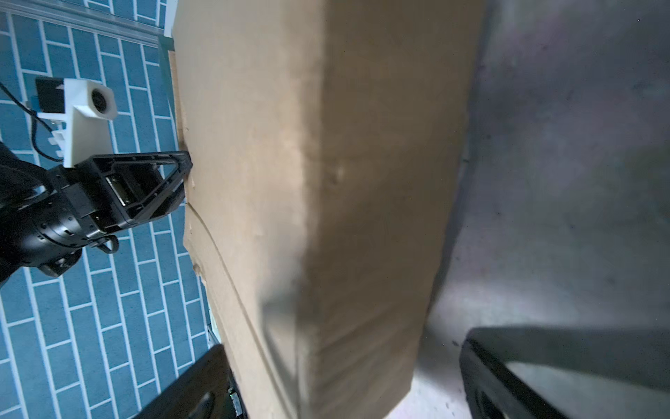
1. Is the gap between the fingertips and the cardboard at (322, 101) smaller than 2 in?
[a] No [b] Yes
[a]
